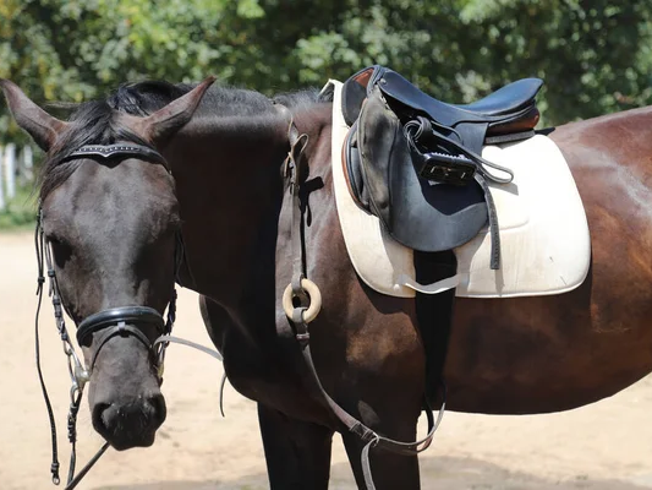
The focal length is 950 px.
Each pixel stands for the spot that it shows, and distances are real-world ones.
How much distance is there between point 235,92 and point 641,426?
13.8 feet

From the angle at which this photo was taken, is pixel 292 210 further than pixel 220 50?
No

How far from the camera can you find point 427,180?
2.80 meters

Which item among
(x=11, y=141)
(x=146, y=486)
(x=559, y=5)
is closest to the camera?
(x=146, y=486)

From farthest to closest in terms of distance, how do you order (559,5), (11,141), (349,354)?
(11,141)
(559,5)
(349,354)

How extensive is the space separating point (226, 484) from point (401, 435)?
8.59 feet

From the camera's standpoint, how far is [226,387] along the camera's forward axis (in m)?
7.18

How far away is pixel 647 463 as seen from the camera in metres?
5.48

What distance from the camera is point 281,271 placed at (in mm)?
2803

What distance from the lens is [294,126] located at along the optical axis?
286 centimetres

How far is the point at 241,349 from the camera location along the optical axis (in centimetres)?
289

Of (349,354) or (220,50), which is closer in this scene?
(349,354)

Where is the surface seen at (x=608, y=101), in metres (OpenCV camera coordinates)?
(3.04, -1.55, 10.12)

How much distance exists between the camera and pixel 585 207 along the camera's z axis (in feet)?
9.80

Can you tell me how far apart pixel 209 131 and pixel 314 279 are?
0.53 m

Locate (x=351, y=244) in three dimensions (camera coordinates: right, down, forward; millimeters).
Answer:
(75, -2, 2745)

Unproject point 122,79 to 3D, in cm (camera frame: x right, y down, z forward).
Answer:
(-336, -274, 1569)

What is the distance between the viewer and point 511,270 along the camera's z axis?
284 centimetres

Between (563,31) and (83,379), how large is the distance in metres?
8.23

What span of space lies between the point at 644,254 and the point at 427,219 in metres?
0.76

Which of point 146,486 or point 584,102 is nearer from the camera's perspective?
point 146,486

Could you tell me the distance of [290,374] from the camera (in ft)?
9.18

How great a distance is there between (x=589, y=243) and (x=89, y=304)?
152 cm
